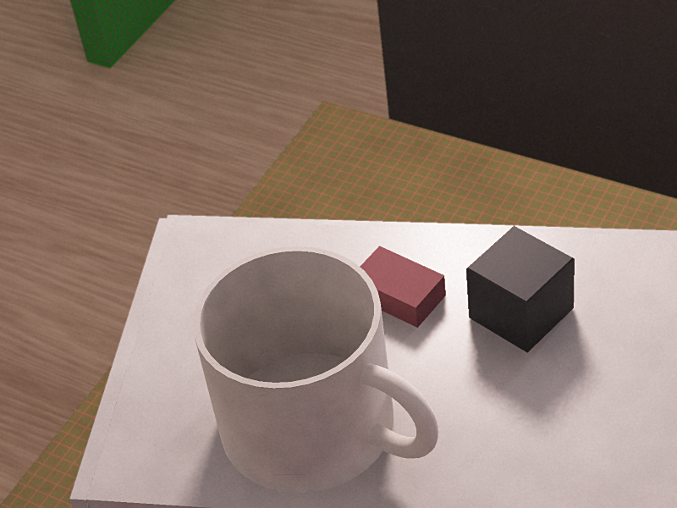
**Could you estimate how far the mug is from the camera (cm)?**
The depth is 76.3cm.

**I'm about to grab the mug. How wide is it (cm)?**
It's about 8.5cm across.

